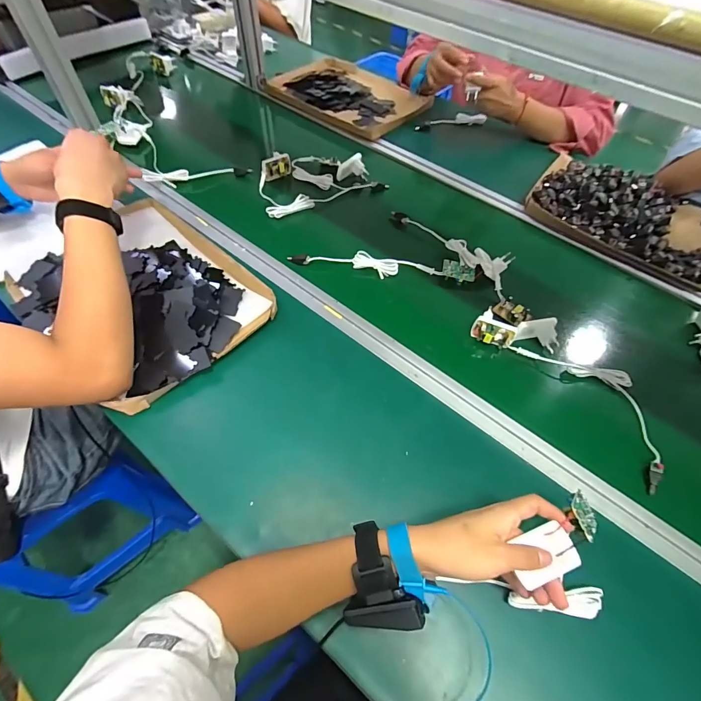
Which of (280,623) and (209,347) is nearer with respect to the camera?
(280,623)

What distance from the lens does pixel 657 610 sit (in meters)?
0.387

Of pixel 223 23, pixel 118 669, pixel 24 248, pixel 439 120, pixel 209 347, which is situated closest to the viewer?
pixel 118 669

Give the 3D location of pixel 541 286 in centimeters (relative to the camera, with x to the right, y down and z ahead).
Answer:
(39.3, -12.9, 76.7)

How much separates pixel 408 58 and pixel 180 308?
3.280ft

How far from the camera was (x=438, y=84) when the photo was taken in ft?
2.891

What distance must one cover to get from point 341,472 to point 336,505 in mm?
40

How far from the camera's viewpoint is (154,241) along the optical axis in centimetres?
64.1

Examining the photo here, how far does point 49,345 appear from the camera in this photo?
41.3 cm

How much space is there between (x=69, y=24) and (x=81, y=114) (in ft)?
2.593

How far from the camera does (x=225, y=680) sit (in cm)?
32.0

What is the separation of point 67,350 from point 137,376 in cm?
9.2

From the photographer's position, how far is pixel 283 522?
417mm

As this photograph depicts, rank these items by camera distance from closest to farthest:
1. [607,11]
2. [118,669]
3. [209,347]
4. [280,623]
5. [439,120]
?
[607,11], [118,669], [280,623], [209,347], [439,120]

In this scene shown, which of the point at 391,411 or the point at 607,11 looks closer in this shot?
the point at 607,11

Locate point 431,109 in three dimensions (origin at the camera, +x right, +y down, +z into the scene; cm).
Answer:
(21.6, -63.6, 101.8)

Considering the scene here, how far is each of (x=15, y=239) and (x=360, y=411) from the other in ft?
2.151

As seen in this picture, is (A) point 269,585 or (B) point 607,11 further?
(A) point 269,585

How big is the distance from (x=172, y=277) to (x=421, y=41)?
3.373ft

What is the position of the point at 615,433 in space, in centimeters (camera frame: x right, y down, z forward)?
(41.3, 13.0, 57.1)

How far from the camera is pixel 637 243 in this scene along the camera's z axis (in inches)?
26.93

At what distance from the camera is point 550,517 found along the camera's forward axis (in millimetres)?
339

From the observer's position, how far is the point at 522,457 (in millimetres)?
463
